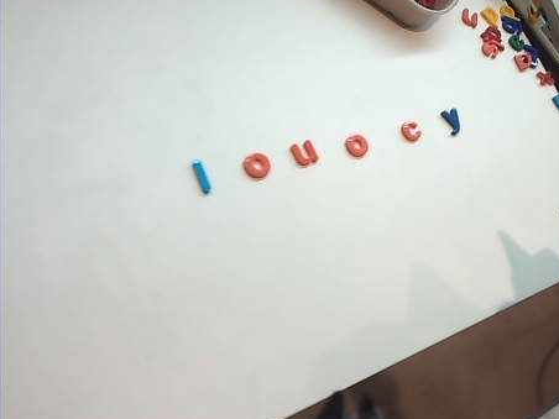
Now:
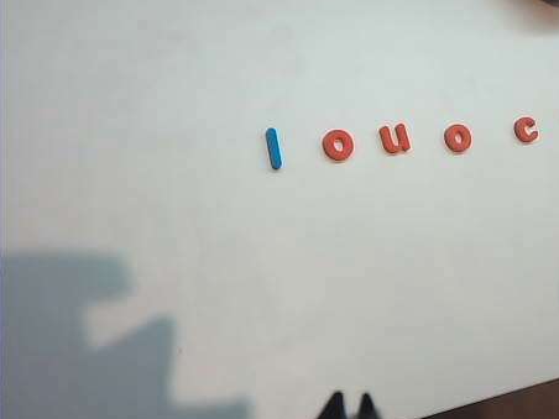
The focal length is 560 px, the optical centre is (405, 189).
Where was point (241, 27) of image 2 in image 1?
[153, 81]
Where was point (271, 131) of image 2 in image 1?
[197, 162]
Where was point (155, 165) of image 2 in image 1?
[99, 206]
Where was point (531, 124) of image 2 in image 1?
[414, 125]
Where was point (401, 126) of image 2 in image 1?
[308, 142]
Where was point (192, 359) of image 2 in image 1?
[165, 362]
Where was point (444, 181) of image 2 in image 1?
[352, 182]
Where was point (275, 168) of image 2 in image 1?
[206, 193]
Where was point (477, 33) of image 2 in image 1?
[356, 60]
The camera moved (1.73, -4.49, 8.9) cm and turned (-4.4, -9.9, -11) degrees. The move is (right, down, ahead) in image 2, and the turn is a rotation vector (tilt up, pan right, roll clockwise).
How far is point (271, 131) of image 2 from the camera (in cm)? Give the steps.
In image 1: (197, 162)
Lens distortion: small
Corrected for the turn = (197, 162) rotated by (4.4, 9.9, 11) degrees = (312, 92)
Parallax in x = 312 - 271 = 41 px
Pixels from centre = 312 - 405 = -93 px
Depth = (focal length * move right - pixels from centre * move ahead) / parallax = (560 * 1.73 - (-93) * 8.9) / 41 = (968.8 - (-827.7)) / 41 = 1796.5 / 41 = 43.8 cm
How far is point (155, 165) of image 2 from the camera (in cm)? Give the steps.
In image 1: (99, 206)
Lens distortion: small
Corrected for the turn = (99, 206) rotated by (4.4, 9.9, 11) degrees = (220, 118)
Parallax in x = 220 - 155 = 65 px
Pixels from centre = 220 - 405 = -185 px
Depth = (focal length * move right - pixels from centre * move ahead) / parallax = (560 * 1.73 - (-185) * 8.9) / 65 = (968.8 - (-1646.5)) / 65 = 2615.3 / 65 = 40.2 cm
